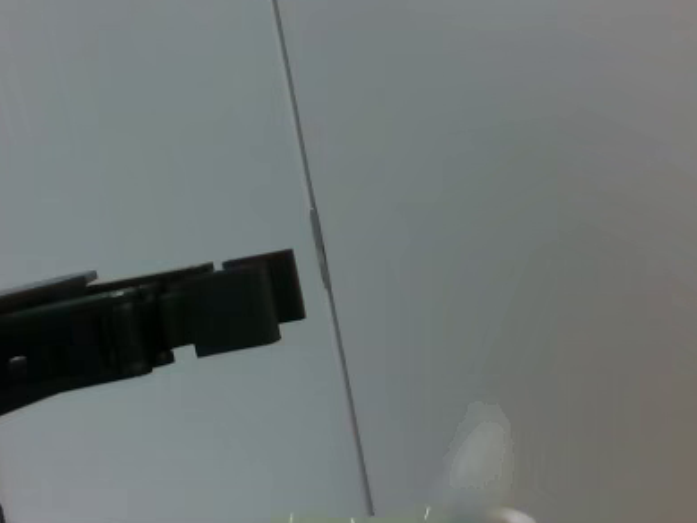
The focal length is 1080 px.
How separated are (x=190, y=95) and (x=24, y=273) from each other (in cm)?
24.2

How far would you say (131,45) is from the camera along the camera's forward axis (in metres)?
0.72

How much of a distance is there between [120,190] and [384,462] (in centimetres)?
27.0

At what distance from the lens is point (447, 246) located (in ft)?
1.93

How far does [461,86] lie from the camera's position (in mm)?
564

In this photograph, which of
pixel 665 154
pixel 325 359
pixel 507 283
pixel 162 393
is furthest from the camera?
pixel 162 393

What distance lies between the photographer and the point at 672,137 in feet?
1.63

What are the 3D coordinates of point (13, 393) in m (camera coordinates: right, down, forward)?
(-0.069, 0.027, 0.224)

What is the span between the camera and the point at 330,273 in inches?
25.32

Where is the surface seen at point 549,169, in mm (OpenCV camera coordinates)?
(100, -46, 539)

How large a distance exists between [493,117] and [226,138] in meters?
0.20

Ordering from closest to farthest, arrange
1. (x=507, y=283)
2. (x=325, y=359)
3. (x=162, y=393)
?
(x=507, y=283) < (x=325, y=359) < (x=162, y=393)

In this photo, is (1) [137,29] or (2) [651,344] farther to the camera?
(1) [137,29]

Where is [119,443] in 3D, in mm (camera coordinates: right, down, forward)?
(-168, 133, 800)

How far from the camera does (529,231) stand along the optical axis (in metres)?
0.55

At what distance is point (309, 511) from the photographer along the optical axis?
27.04 inches

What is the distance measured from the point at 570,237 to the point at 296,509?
10.64 inches

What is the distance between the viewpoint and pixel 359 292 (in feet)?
2.07

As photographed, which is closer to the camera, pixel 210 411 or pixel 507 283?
pixel 507 283

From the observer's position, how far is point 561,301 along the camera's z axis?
54.8cm

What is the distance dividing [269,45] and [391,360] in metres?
0.20

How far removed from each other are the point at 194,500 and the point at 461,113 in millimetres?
350

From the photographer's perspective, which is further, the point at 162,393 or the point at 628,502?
the point at 162,393
